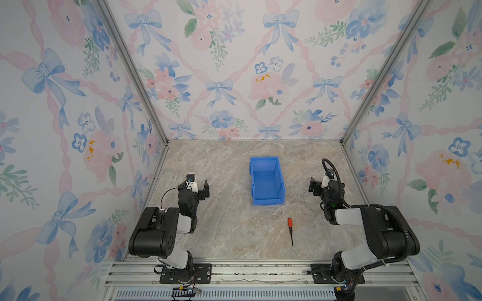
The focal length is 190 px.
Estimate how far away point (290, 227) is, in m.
0.87
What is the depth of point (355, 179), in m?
1.06
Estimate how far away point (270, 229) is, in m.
0.87
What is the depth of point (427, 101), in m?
0.69
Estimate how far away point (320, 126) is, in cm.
117.9
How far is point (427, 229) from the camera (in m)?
0.69
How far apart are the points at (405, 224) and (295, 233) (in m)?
0.45
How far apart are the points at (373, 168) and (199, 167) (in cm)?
94.9
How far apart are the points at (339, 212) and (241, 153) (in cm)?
64.9
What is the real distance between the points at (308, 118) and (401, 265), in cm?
82.3
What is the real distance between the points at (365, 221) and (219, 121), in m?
0.90
